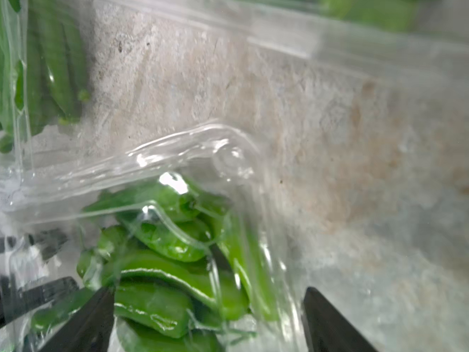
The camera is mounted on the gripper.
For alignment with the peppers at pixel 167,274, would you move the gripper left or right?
left

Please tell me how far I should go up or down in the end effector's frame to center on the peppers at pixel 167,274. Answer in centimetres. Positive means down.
2.0

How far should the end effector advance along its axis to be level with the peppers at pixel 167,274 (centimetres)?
2.8

